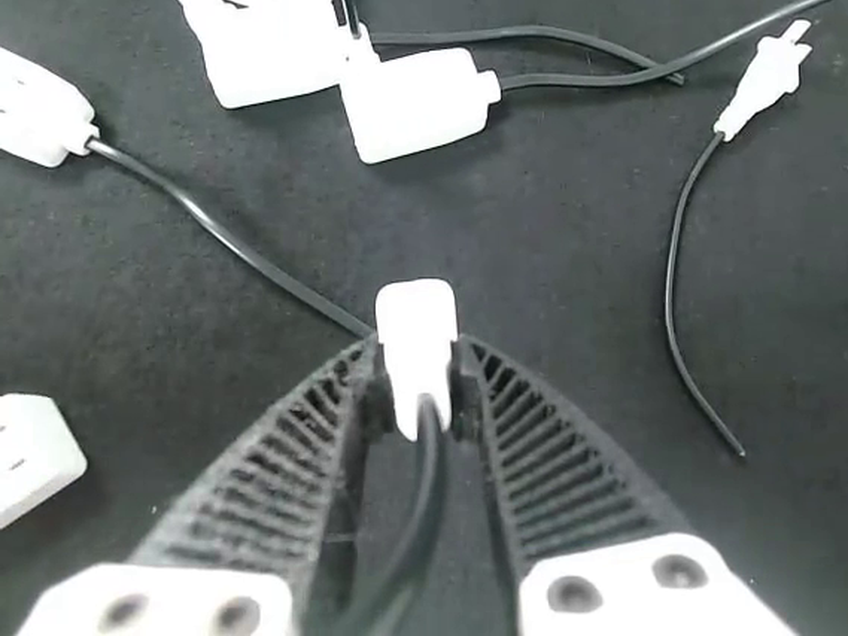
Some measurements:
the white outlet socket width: 33 mm
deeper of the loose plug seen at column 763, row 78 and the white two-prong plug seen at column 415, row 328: the loose plug
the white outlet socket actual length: 57 mm
